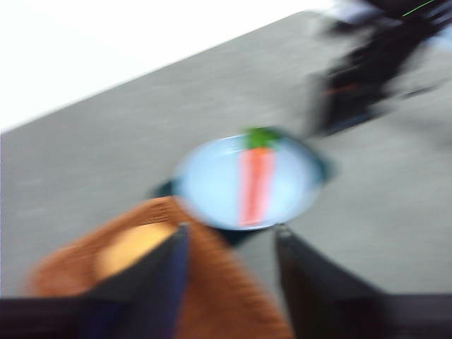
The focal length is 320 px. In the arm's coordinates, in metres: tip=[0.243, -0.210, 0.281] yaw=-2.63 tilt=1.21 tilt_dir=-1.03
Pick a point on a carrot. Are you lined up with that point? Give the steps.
Carrot: pixel (256, 185)
Spot straight below the gripper: below the picture
Offset right in the picture: about 0.020 m
Offset up in the picture: about 0.283 m
Picture right, in the arm's axes = (cos(yaw), sin(yaw)) = (cos(-2.63), sin(-2.63)) = (-0.872, -0.490)
Picture up, in the arm's axes = (-sin(yaw), cos(yaw)) = (0.490, -0.872)
Move = offset right * picture right + offset up * picture up = 0.020 * (-0.872, -0.490) + 0.283 * (0.490, -0.872) = (0.121, -0.257) m
New position = tip + move = (0.243, -0.210) + (0.121, -0.257) = (0.364, -0.467) m
Distance to move = sqrt(0.121^2 + (-0.257)^2) = 0.284 m
Lined up (within 0.02 m)? 0.284 >= 0.02, so no
